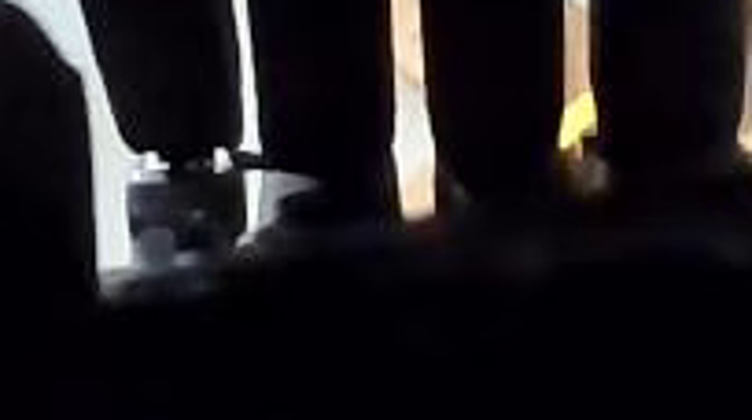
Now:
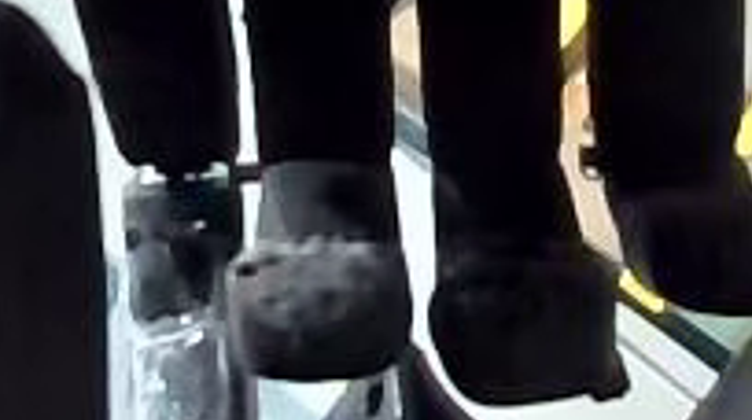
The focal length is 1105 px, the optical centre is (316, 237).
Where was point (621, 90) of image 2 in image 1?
on the gripper
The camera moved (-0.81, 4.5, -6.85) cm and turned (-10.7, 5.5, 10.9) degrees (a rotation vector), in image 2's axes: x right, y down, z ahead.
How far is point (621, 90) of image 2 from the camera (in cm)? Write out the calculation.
In image 1: it moves with the camera, so can't triangulate
Estimated depth ≈ 11.4 cm
